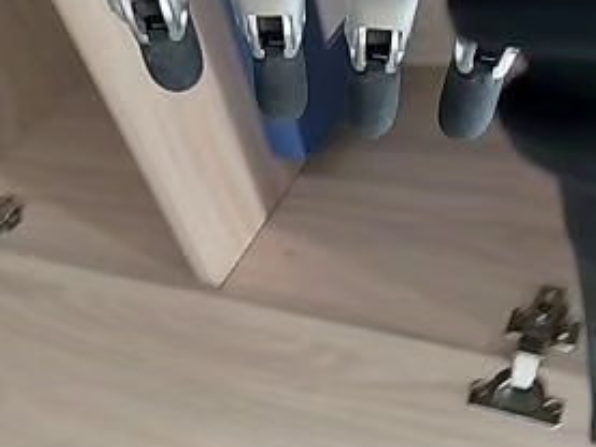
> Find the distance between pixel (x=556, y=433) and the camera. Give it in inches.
15.3 in, roughly.
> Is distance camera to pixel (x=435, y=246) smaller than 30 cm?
no
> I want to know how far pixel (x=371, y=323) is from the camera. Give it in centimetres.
Looks like 47.4 cm.
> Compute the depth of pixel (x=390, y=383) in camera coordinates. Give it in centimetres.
Around 44.1 cm.
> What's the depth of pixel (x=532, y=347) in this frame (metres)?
Roughly 0.422 m.
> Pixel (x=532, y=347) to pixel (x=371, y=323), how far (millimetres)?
It's about 112 mm.
